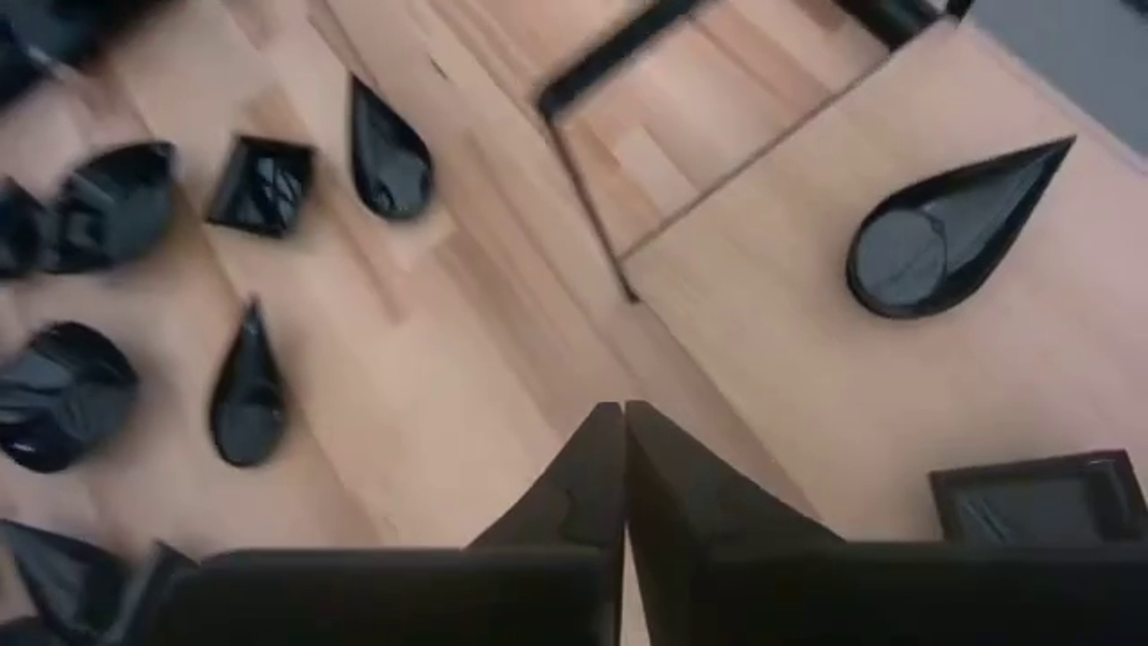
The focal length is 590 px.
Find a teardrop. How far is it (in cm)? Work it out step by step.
Position in the image: (944, 228)
Edge pixels: (940, 174), (990, 273)
Apparent span = √((990 − 940)² + (273 − 174)²) = 111 px
Real span ≈ 4.5 cm
Distance from the camera = focal length × real span / apparent span = 590 × 4.5 / 111 = 23.9 cm
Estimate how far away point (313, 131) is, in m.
0.378
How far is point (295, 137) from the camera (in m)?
0.380
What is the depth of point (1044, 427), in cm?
22.6
